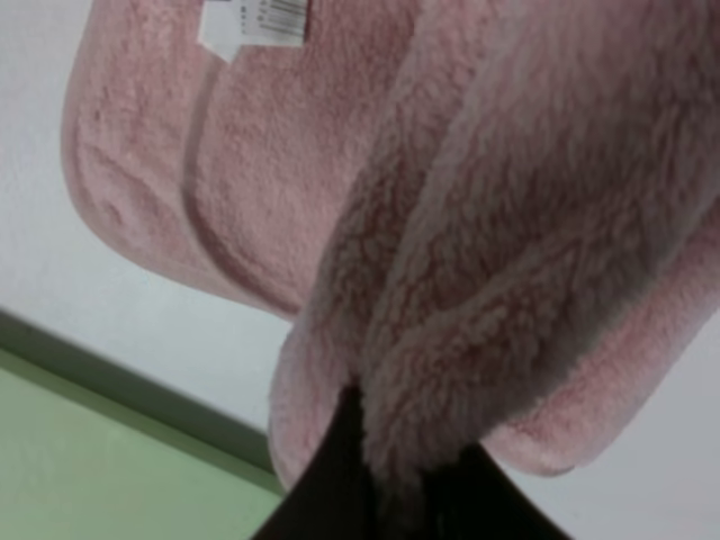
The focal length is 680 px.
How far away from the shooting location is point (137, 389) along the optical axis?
0.723 feet

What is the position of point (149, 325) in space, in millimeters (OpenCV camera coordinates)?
(-64, 18, 211)

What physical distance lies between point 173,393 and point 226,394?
1.7 centimetres

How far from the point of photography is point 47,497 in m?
0.241

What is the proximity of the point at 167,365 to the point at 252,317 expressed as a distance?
0.111 ft

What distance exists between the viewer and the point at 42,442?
0.231 meters

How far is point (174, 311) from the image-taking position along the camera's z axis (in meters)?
0.208

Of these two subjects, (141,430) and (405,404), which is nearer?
(405,404)

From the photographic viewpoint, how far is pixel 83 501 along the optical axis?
240 millimetres

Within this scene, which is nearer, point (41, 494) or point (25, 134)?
point (25, 134)

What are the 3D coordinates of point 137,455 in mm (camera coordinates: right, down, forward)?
(-73, 62, 229)

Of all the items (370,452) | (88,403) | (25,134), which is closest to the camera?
(370,452)

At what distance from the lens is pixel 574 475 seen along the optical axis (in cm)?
21.5

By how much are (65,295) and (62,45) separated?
74 millimetres

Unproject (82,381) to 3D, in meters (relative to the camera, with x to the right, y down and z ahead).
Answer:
(-0.088, 0.036, 0.221)

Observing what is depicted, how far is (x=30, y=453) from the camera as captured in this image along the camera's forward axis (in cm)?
23.4

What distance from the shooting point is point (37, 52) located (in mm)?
182

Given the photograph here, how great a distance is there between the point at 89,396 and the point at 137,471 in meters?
0.032

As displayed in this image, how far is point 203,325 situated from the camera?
0.209 meters

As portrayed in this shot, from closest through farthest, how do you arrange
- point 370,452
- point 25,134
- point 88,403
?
point 370,452
point 25,134
point 88,403

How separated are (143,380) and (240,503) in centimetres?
5.4

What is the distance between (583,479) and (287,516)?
0.546 ft

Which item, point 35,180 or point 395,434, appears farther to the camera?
point 35,180
